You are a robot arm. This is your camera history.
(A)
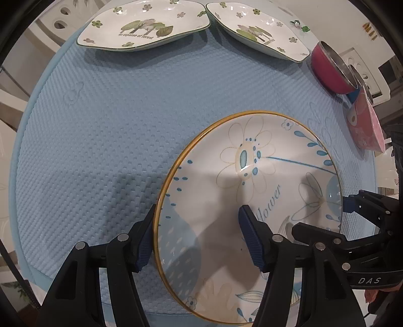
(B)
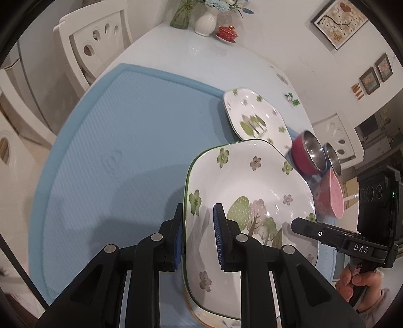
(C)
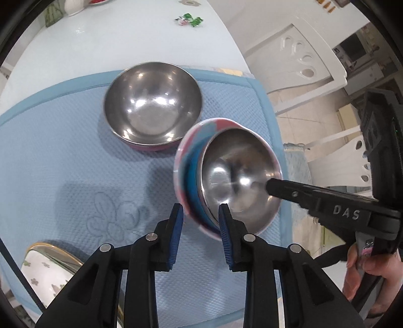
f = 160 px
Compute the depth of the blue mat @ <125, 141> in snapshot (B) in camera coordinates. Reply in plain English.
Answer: That's 0.21 metres.
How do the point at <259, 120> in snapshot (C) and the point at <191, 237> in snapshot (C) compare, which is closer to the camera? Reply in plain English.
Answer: The point at <191, 237> in snapshot (C) is closer to the camera.
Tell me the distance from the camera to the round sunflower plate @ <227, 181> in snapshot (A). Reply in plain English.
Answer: It's about 0.12 metres away.
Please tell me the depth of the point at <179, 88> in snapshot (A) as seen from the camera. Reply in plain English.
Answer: I'd say 0.14 metres.
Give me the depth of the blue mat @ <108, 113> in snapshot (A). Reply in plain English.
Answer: Roughly 0.12 metres from the viewpoint.
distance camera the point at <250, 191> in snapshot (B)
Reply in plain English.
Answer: Around 0.16 metres.
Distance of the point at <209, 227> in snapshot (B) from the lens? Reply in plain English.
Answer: Roughly 0.12 metres.
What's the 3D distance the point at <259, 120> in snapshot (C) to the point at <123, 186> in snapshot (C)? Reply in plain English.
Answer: Around 0.27 metres.
